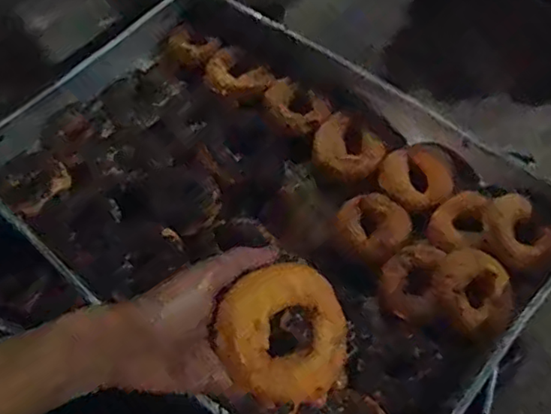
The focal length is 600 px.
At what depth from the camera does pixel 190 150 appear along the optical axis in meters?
0.753

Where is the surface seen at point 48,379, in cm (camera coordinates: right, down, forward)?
(-14.2, 10.8, 37.6)

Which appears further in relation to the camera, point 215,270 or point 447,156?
point 447,156

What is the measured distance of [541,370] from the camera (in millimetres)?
781

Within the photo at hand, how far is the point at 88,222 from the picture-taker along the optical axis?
69.7cm

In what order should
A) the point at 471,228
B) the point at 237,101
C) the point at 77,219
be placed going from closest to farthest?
1. the point at 471,228
2. the point at 77,219
3. the point at 237,101

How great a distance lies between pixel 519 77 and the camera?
3.677 ft

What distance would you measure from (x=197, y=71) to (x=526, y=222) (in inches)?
18.26

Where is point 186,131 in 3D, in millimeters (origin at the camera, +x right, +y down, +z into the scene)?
(-114, -97, 779)

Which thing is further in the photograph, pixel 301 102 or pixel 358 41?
pixel 358 41

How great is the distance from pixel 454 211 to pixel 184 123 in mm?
358

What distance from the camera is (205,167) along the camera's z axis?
0.721 metres

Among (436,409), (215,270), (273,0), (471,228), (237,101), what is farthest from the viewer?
(273,0)

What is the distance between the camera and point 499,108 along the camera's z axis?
991mm

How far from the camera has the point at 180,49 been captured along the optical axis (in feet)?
2.791

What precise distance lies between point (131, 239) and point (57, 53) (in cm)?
60.2

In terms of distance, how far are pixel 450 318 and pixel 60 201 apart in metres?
0.463

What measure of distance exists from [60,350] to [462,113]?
0.784 metres

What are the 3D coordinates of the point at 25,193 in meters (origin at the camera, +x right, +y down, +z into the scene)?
(-0.298, -0.016, 0.730)

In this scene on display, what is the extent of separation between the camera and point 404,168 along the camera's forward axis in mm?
709

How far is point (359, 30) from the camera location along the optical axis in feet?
4.117

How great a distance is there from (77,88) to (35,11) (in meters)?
0.387

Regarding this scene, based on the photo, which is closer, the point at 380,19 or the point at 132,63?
the point at 132,63
